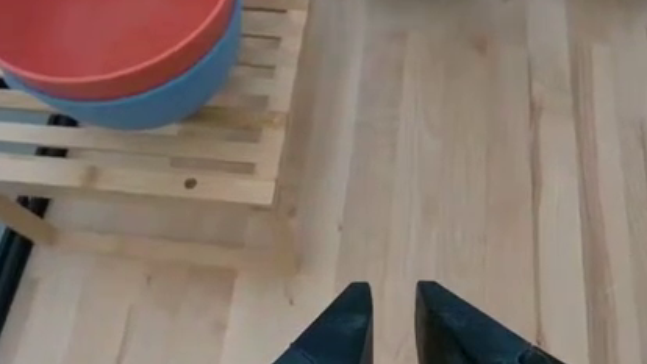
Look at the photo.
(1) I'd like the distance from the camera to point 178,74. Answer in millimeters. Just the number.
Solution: 287
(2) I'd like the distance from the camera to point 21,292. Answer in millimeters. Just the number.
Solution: 489
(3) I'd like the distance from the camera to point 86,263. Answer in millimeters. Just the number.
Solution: 498
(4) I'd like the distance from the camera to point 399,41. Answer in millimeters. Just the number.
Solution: 595
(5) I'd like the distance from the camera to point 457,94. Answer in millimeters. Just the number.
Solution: 558
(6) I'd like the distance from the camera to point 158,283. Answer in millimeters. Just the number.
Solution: 484
